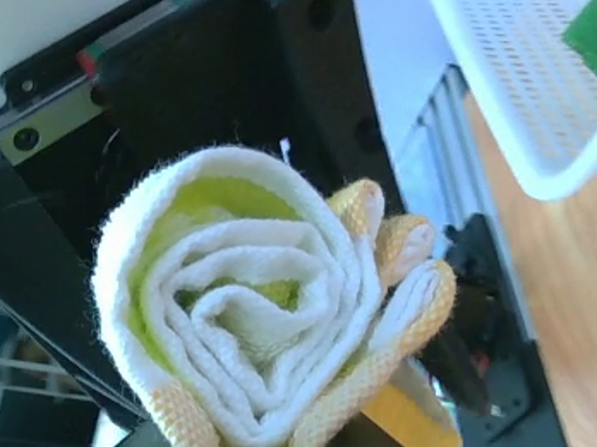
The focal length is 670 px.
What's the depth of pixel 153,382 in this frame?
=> 9.2 centimeters.
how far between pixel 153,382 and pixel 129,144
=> 7.7 centimeters.
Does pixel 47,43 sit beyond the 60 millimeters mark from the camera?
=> Yes.
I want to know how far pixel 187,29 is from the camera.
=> 14.9 centimeters.
